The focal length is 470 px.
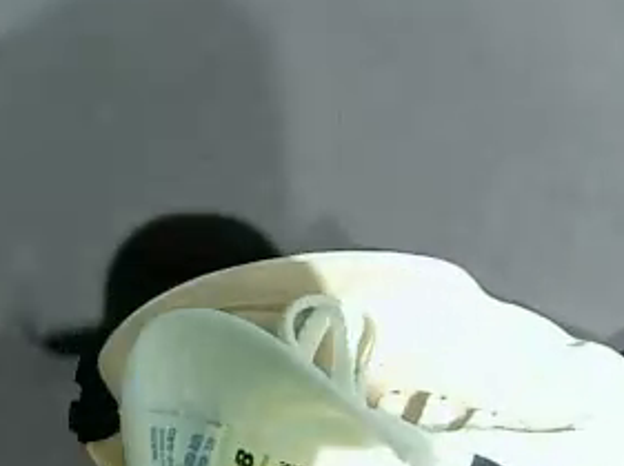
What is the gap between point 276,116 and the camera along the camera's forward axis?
178 mm

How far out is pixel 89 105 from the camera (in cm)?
16.2

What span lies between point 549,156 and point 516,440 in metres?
0.130

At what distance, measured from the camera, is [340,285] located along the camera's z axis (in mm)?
170

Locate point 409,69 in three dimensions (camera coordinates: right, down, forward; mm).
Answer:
(44, -70, 192)

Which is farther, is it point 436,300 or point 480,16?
point 480,16

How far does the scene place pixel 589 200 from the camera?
8.36 inches

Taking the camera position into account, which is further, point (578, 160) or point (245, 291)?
point (578, 160)

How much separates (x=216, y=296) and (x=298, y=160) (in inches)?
2.37

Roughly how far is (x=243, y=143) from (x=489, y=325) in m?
0.122

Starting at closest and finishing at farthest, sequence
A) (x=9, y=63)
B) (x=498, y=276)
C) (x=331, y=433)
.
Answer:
(x=331, y=433) → (x=9, y=63) → (x=498, y=276)

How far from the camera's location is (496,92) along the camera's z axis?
20.2 centimetres

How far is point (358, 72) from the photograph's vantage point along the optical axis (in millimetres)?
186

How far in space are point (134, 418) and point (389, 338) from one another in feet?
0.352

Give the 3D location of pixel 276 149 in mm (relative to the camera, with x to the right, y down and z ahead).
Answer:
(-13, -32, 177)

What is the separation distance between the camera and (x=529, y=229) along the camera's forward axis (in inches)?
7.94

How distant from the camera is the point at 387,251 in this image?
0.581ft

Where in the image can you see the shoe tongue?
(187,449)
